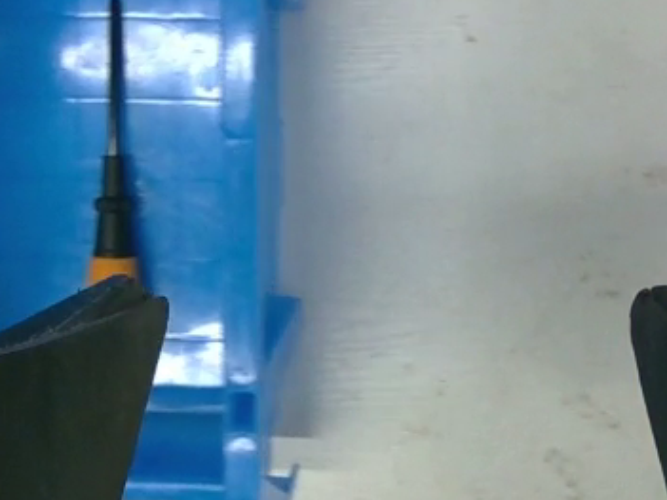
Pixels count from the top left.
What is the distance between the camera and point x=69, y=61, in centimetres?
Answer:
around 35.0 cm
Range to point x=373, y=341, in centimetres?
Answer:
around 36.4 cm
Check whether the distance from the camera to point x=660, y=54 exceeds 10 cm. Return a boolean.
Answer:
true
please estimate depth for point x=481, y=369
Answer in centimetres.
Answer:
around 36.2 cm
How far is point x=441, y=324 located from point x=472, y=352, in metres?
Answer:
around 0.019 m
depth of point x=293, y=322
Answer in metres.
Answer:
around 0.347 m
